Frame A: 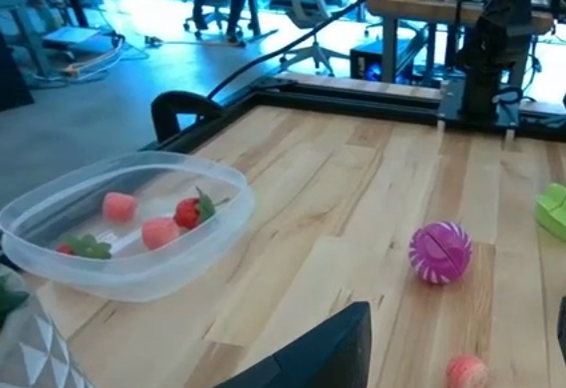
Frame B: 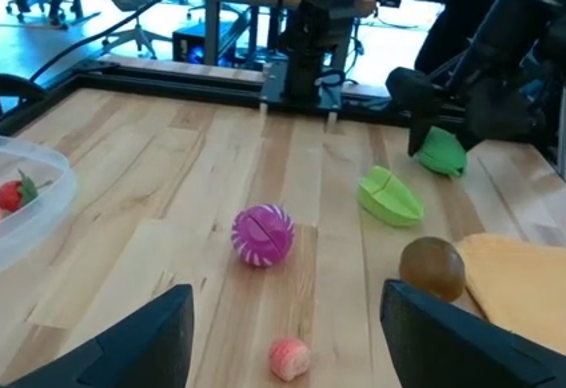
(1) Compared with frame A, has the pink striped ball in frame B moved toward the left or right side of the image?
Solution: left
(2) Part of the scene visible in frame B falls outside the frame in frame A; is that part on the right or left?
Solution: right
